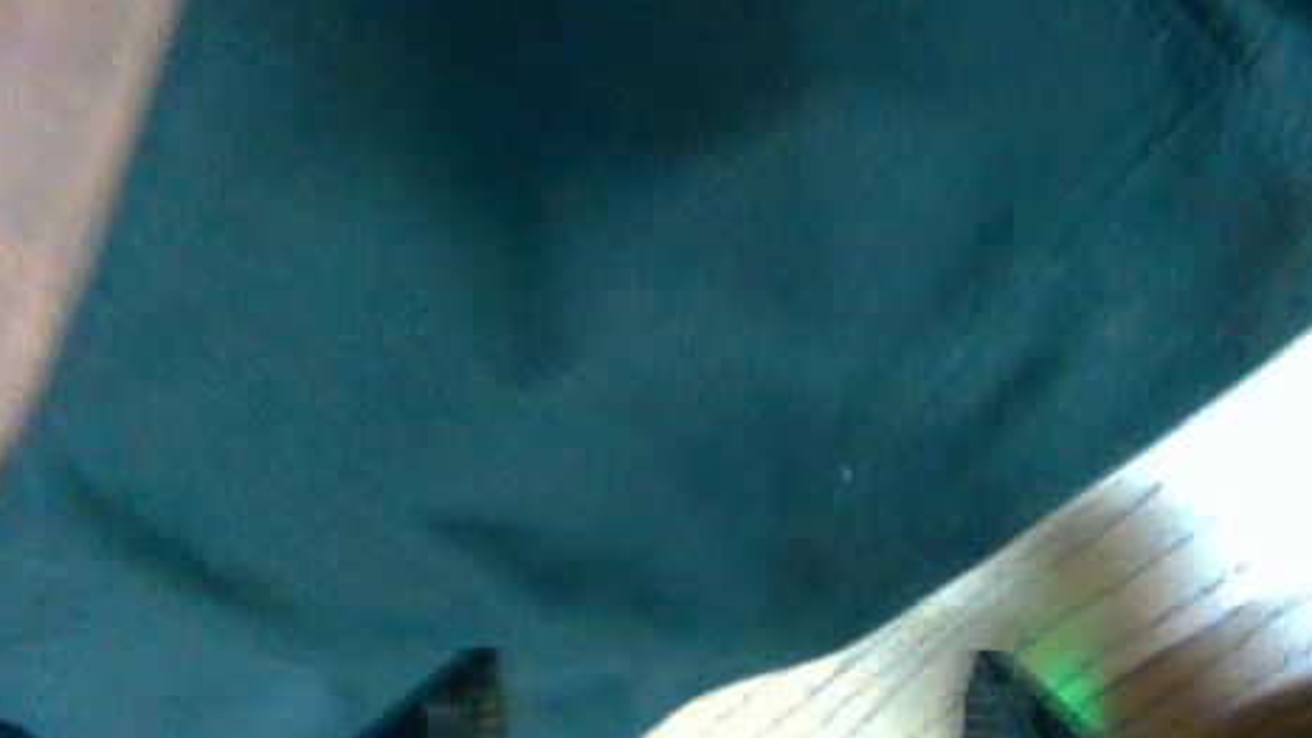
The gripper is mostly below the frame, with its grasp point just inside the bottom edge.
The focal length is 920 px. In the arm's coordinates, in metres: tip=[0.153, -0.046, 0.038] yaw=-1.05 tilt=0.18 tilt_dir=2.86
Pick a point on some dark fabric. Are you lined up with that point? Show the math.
Dark fabric: at (708, 223)
Going straight down, the gripper lands at: (780, 439)
Gap right in the image ≈ -0.011 m
Gap up in the image ≈ 0.034 m
Image right, in the arm's axes = (cos(yaw), sin(yaw)) = (cos(-1.05), sin(-1.05)) = (0.498, -0.867)
Image up, in the arm's axes = (-sin(yaw), cos(yaw)) = (0.867, 0.498)
Move = gap right × image right + gap up × image up = -0.011 × (0.498, -0.867) + 0.034 × (0.867, 0.498) = (0.024, 0.026) m
Target = tip + move = (0.153, -0.046) + (0.024, 0.026) = (0.177, -0.020) m
Distance to move = √(0.024² + 0.026²) = 0.035 m
Lined up (within 0.02 m)? 0.035 ≥ 0.02, so no
